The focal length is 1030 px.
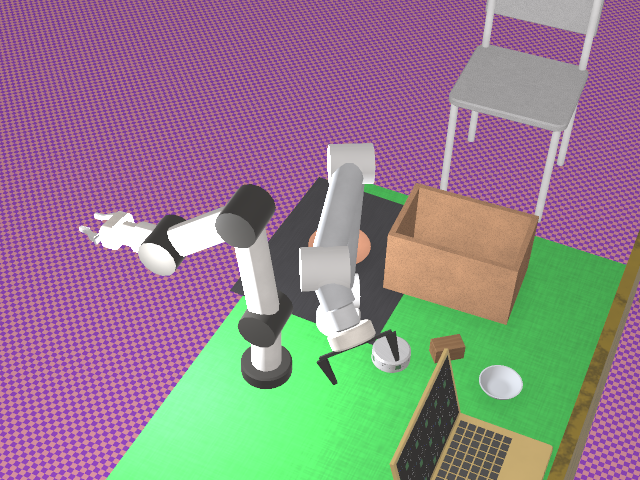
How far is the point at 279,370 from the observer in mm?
2195

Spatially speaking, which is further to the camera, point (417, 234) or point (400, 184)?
point (400, 184)

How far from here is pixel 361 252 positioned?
250.3cm

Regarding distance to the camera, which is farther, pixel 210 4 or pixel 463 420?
pixel 210 4

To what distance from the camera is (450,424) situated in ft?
6.891

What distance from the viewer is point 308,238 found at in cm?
255.2

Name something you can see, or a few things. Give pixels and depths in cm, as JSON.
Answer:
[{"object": "can", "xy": [386, 358], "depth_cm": 222.6}, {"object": "bowl", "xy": [500, 382], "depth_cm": 222.5}]

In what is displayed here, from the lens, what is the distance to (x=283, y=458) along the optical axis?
6.801 feet

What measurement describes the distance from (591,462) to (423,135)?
5.506 ft

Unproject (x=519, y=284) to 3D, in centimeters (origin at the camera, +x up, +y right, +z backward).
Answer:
(-10.3, 46.2, -238.4)

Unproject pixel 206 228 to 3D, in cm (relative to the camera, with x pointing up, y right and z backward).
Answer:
(2.2, -21.7, -196.5)

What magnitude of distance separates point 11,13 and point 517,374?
11.884ft

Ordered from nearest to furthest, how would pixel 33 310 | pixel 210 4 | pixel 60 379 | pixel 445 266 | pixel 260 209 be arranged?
pixel 260 209 < pixel 445 266 < pixel 60 379 < pixel 33 310 < pixel 210 4

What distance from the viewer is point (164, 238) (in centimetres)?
201.1

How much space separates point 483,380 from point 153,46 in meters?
3.046

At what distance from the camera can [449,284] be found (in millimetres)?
2342

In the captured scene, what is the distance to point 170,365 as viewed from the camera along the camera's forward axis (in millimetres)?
3378

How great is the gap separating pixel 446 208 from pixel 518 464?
660 millimetres
